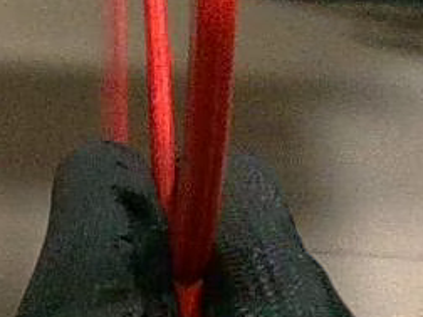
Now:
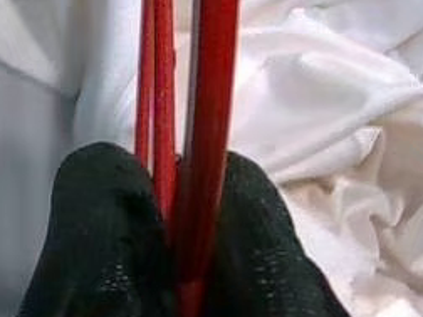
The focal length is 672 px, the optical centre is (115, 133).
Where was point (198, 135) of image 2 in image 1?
on the gripper
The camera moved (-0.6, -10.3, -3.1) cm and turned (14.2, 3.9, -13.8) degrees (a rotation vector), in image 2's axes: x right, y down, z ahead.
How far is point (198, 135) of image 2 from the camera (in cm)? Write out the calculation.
Same point in image 1: it moves with the camera, so can't triangulate
Depth ≈ 6.2 cm
